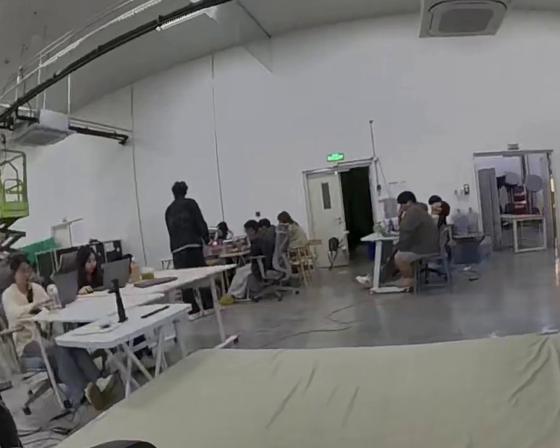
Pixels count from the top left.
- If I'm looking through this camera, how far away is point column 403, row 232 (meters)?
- Looks like 4.238 meters.
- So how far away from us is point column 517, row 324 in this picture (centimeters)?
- The depth is 262.1 centimeters.
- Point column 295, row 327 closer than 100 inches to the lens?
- No.
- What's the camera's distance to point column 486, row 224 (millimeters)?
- The depth is 6416 millimeters.
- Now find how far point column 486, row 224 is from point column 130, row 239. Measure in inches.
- Around 332.3 inches.
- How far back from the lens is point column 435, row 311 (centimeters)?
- The depth is 349.7 centimeters.
